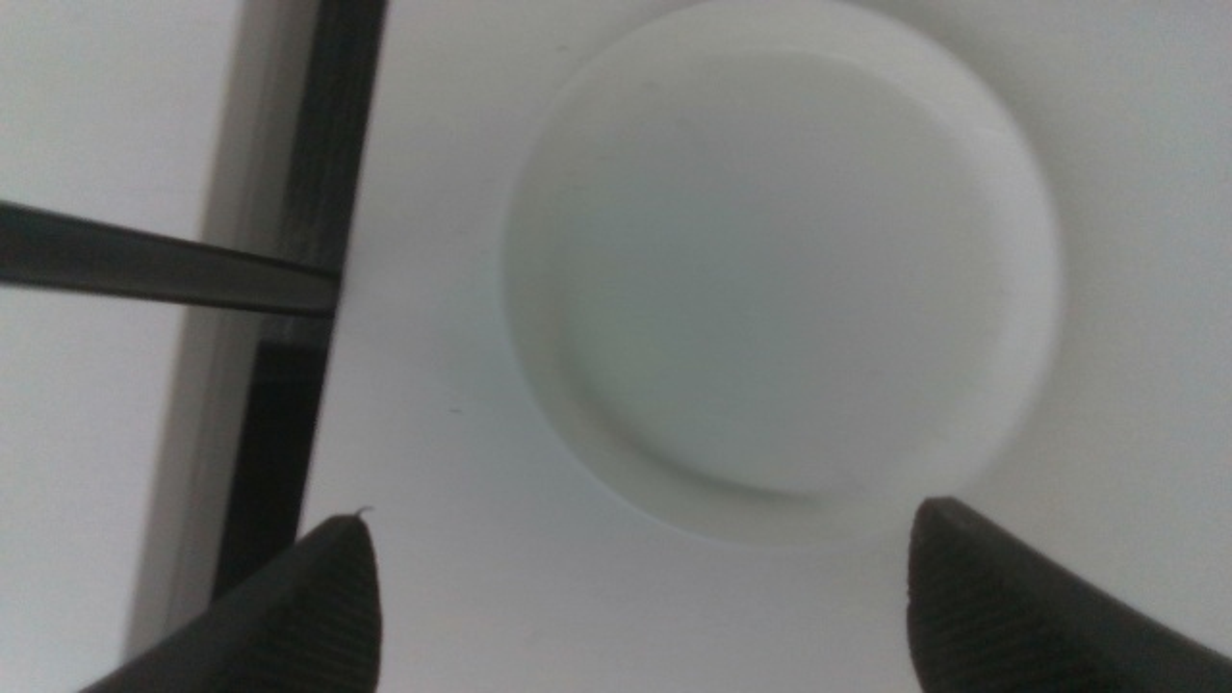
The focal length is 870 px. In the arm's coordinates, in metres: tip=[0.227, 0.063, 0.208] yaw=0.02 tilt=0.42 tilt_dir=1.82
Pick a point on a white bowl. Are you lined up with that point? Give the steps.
White bowl: pixel (778, 270)
Where the gripper would land: (691, 445)
Error right in the picture: about 0.033 m
Error up in the picture: about 0.059 m
Picture right, in the arm's axes = (cos(yaw), sin(yaw)) = (cos(0.02), sin(0.02)) = (1.000, 0.020)
Picture up, in the arm's axes = (-sin(yaw), cos(yaw)) = (-0.020, 1.000)
Move = error right * picture right + error up * picture up = 0.033 * (1.000, 0.020) + 0.059 * (-0.020, 1.000) = (0.032, 0.060) m
Goal = tip + move = (0.227, 0.063) + (0.032, 0.060) = (0.259, 0.123) m
Distance to move = sqrt(0.032^2 + 0.060^2) = 0.068 m
Lined up (within 0.02 m)? 0.068 >= 0.02, so no
